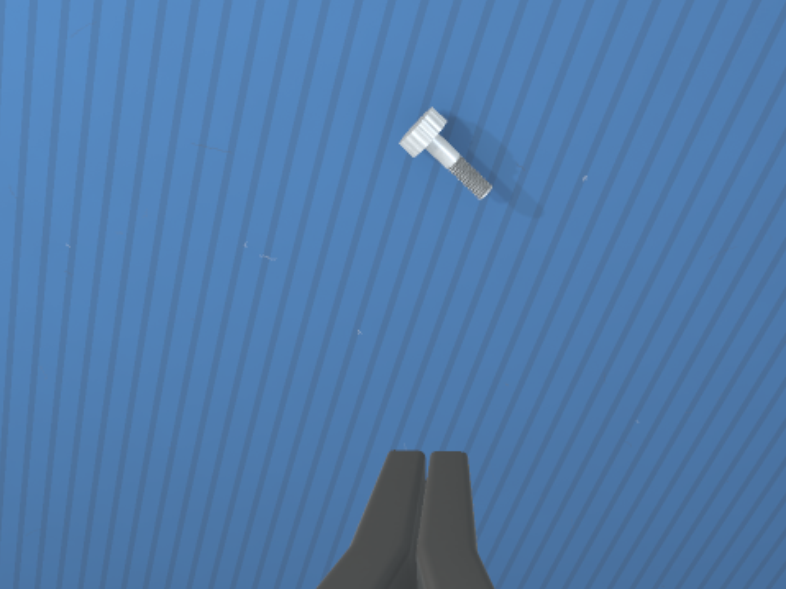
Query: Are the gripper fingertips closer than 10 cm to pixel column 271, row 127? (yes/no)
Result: No
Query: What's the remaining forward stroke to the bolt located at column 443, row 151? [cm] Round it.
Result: 26
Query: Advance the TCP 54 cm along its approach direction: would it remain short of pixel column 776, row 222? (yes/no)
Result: No
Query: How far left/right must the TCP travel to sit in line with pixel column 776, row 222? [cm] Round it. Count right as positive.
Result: 15
